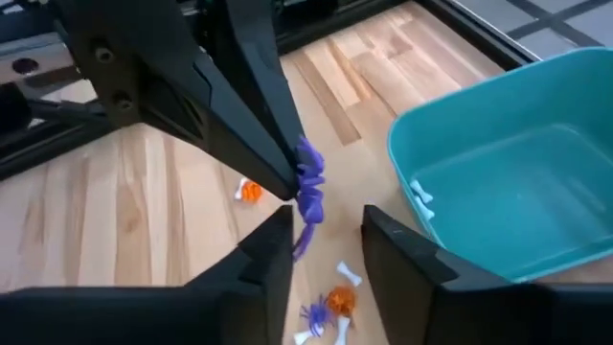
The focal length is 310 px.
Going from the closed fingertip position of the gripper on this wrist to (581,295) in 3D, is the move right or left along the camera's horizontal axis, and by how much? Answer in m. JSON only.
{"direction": "right", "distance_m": 0.021}

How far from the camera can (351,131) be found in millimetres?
360

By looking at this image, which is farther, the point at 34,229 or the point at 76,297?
the point at 34,229

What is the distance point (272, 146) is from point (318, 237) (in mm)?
216

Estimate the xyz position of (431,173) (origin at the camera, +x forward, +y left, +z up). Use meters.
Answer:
(0.301, -0.124, -0.004)

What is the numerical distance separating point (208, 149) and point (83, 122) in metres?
0.44

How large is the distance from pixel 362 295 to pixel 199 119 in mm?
216

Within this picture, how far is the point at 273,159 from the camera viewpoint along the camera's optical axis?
96 millimetres

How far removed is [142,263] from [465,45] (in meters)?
0.46

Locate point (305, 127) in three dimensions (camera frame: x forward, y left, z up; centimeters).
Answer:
(38.0, -0.1, 5.2)

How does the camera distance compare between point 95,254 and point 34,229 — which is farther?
point 34,229

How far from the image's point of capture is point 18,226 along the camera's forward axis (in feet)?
1.33

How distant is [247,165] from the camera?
102mm

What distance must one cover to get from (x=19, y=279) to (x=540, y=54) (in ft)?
6.11

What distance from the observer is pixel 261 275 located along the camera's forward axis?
6.1cm

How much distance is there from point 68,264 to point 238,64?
379 mm

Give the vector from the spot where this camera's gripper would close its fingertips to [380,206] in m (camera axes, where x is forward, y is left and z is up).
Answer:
(0.192, -0.064, -0.017)

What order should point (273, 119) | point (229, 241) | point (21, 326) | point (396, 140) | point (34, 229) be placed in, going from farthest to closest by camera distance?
point (34, 229) → point (229, 241) → point (396, 140) → point (273, 119) → point (21, 326)

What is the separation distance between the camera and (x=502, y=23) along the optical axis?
155.7cm

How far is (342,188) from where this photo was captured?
322 millimetres

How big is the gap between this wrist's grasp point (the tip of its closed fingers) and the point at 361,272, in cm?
18.2

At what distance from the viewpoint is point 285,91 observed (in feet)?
0.34

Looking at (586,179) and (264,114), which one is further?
(586,179)

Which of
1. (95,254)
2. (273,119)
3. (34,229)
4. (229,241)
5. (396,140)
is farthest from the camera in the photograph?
(34,229)

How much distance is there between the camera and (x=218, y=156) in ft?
0.36

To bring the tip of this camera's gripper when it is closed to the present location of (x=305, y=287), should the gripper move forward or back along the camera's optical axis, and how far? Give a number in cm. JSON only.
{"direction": "forward", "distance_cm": 16.7}

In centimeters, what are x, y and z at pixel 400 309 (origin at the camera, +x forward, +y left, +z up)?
(7.5, -2.4, -3.4)
